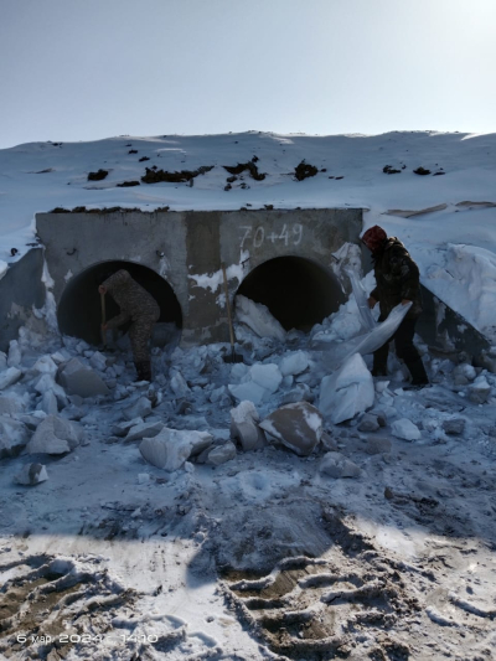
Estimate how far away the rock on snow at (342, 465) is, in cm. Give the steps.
Opposite edges: (320, 460), (360, 473)
Actual size: about 31.5 cm
Apparent size = sqrt((360 - 320)^2 + (473 - 460)^2) = 42 px
Focal length: about 550 px
Depth = focal length * actual size / apparent size = 550 * 31.5 / 42 = 412.5 cm
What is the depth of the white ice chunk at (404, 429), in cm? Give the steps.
Opposite edges: (390, 424), (421, 434)
Actual size: about 28.4 cm
Apparent size = sqrt((421 - 390)^2 + (434 - 424)^2) = 33 px
Depth = focal length * actual size / apparent size = 550 * 28.4 / 33 = 473.3 cm
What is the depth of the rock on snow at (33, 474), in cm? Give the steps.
Opposite edges: (14, 476), (48, 476)
Actual size: about 23.9 cm
Apparent size = 48 - 14 = 34 px
Depth = focal length * actual size / apparent size = 550 * 23.9 / 34 = 386.6 cm
